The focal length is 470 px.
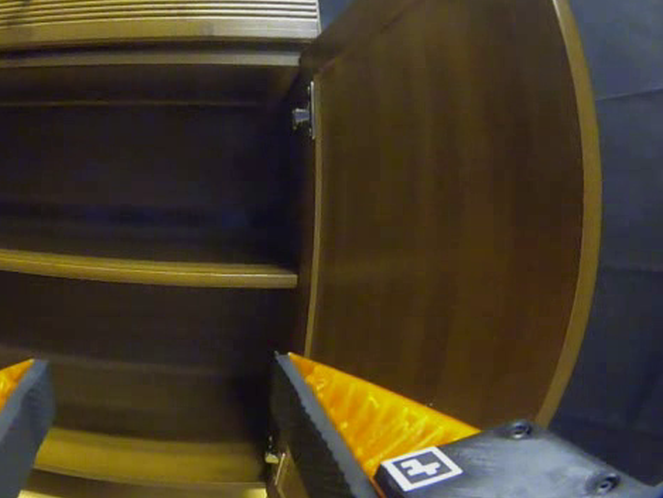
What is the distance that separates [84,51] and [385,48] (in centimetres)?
28.5

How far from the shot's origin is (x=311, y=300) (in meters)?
0.386

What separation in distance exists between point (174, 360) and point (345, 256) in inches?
20.72

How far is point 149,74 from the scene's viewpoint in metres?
0.395

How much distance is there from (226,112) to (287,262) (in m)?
0.366

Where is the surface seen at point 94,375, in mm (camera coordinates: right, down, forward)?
(-367, 259, 658)

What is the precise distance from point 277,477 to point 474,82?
42.0cm

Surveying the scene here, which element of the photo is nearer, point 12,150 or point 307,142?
point 307,142

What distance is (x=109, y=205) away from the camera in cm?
65.8

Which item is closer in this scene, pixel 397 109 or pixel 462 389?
pixel 462 389

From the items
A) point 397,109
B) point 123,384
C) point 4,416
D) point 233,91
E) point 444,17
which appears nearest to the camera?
point 4,416

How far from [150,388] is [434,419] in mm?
655

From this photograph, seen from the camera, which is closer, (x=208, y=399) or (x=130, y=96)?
(x=130, y=96)

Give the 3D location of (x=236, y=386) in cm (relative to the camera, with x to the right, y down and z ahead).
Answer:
(-13.8, 26.4, 72.0)

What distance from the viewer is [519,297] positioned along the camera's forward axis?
0.549 ft

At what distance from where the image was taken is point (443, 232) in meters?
0.221

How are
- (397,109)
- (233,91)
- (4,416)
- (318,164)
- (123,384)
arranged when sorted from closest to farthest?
(4,416) < (397,109) < (318,164) < (233,91) < (123,384)

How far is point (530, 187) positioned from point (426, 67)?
3.93 inches

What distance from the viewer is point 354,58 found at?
292mm

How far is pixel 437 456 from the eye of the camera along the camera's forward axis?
89 mm

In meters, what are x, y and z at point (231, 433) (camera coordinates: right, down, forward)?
(-0.107, 0.282, 0.553)

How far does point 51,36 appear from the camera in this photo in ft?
1.024

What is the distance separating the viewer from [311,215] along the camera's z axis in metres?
0.387
